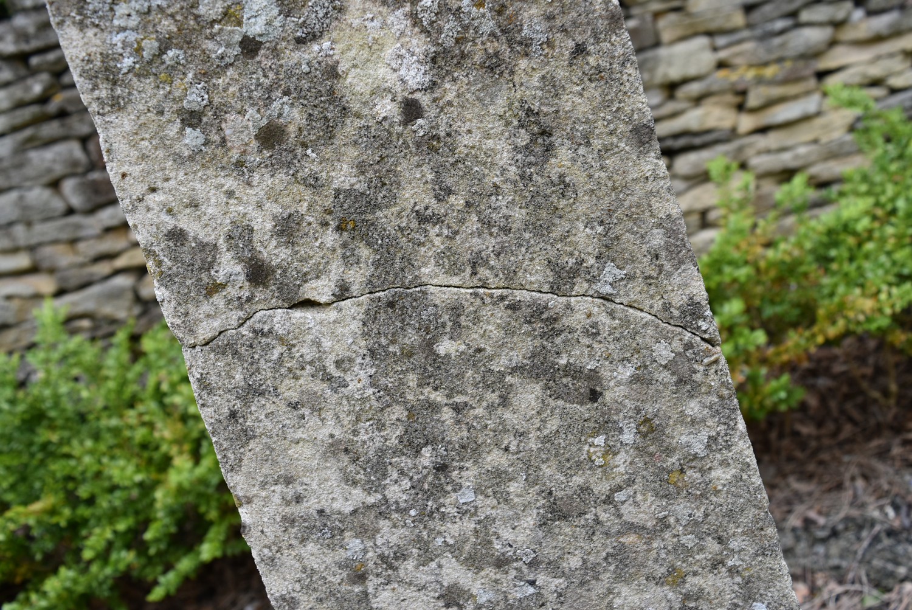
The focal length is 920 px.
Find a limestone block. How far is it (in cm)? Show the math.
Pixel: (779, 47)
Endpoints: (718, 60), (832, 34)
Size in pixels = √((832 − 718)² + (60 − 34)²) = 117 px
True size ≈ 26.0 cm
Depth = focal length × true size ÷ size in pixels = 920 × 26.0 ÷ 117 = 204.4 cm
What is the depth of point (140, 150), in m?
0.908
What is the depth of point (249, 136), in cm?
91.3
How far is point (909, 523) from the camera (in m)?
1.463
